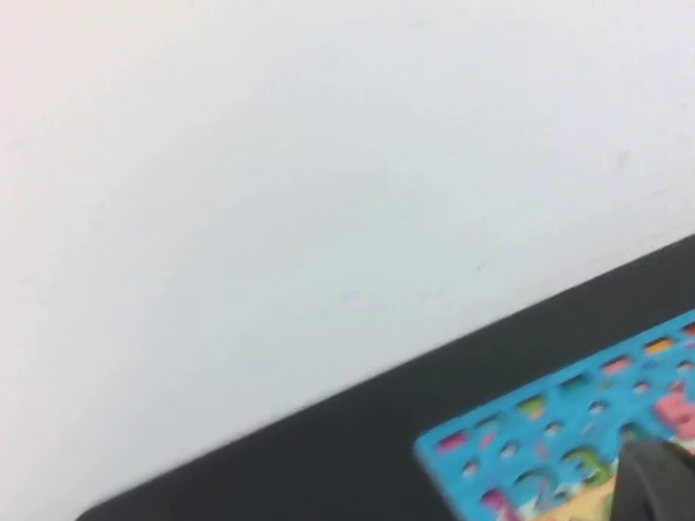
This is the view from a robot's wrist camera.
How far does the surface at (513,18) lie from the point of view of this shot? Round it. Reply in plain English.

Estimated at 0.68 meters.

How far is it from the board at (562,414) over to the surface at (502,241)? Round it. Reply in plain English.

Best guess: 0.17 meters.

how far apart the surface at (415,165) and the surface at (91,509)
Round it. Reply in plain English.

Around 0.39 meters, point to point.

Which one's further back, the surface at (524,300) or the board at (562,414)? Reply in plain English.

The surface at (524,300), I'd say.

Pick the nearer of the surface at (502,241) and the surface at (128,244). Reply in plain English.

That's the surface at (128,244).

What is the direct line distance between the surface at (524,300) and the surface at (581,0)? Round it. Reply in plain English.

0.27 meters or so.

